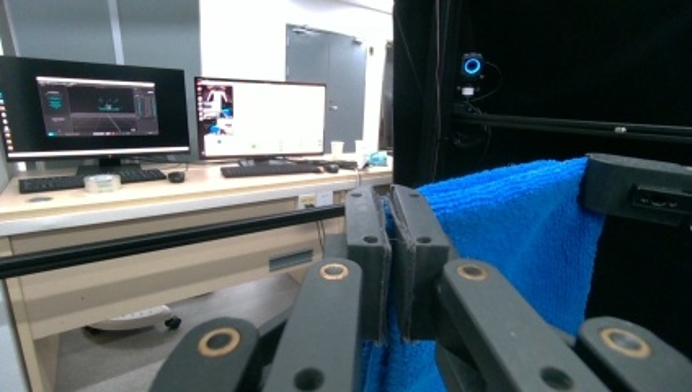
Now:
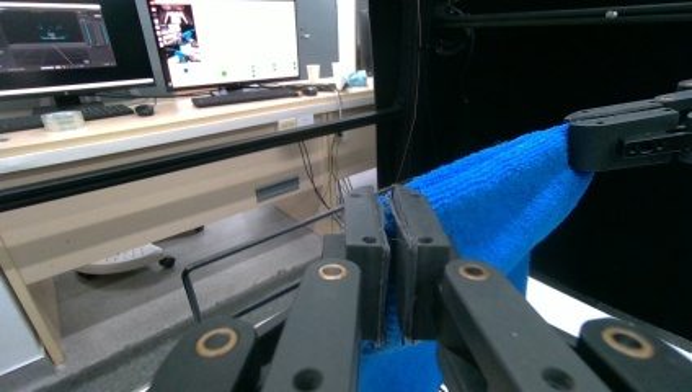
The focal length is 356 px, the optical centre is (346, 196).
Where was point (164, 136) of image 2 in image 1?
[190, 204]
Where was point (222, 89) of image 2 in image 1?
[250, 159]
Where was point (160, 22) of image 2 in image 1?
[203, 99]
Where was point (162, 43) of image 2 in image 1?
[202, 117]
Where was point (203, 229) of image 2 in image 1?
[213, 293]
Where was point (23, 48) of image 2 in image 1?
[82, 116]
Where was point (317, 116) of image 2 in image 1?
[336, 193]
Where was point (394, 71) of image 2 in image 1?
[412, 158]
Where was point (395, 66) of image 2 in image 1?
[414, 154]
